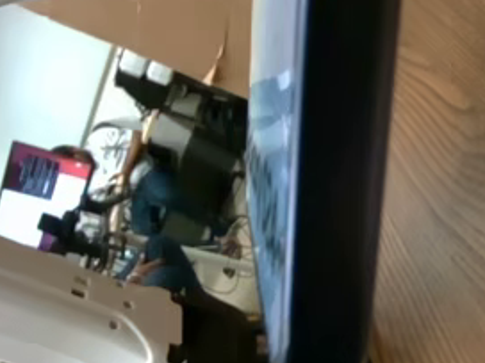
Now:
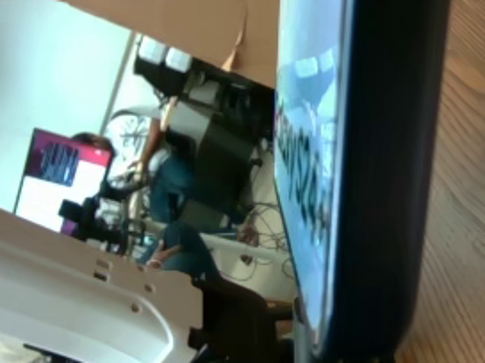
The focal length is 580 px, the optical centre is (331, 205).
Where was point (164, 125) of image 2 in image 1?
[146, 137]
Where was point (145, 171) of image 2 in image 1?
[126, 184]
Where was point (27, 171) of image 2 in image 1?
[5, 184]
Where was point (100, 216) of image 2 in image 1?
[80, 229]
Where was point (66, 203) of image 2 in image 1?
[46, 217]
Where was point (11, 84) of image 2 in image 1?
out of view
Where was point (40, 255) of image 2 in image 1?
[16, 272]
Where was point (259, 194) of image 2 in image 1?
[241, 207]
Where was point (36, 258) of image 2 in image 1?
[12, 276]
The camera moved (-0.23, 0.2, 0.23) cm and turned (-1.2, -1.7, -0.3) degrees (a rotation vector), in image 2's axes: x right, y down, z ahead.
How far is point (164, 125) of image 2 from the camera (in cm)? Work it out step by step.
Same point in image 1: (146, 137)
Lens distortion: small
Without the rotation = (146, 137) rotated by (1.2, 1.7, 0.3) degrees = (165, 124)
Disparity in x = 165 - 164 = 1 px, too small to triangulate
Estimated depth ≈ 354.9 cm
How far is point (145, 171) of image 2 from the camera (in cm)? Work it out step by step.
Same point in image 1: (126, 184)
Lens distortion: small
Without the rotation = (126, 184) rotated by (1.2, 1.7, 0.3) degrees = (145, 171)
Disparity in x = 145 - 145 = 0 px, too small to triangulate
Estimated depth ≈ 352.4 cm
